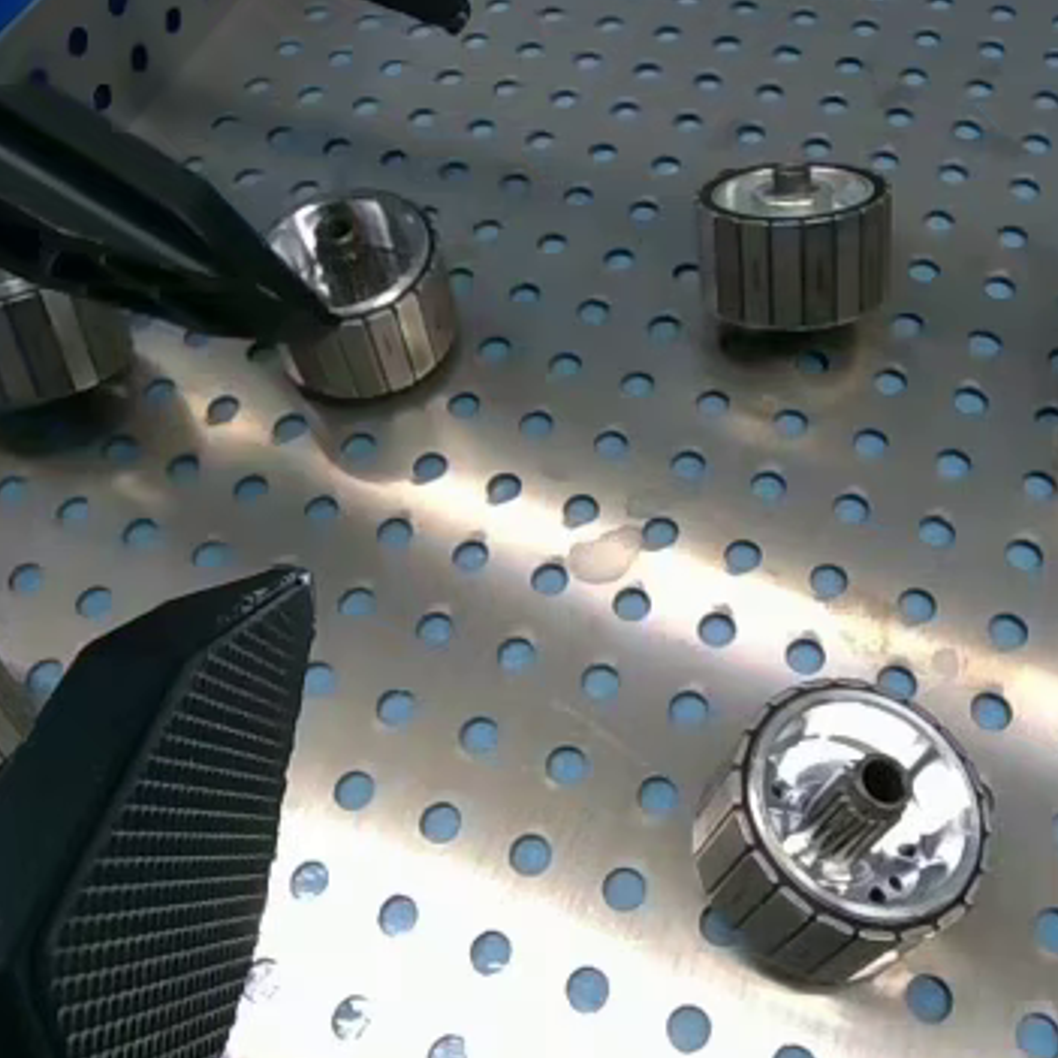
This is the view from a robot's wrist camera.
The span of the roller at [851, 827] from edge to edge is 3.5 centimetres.
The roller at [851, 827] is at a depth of 16.3 centimetres.
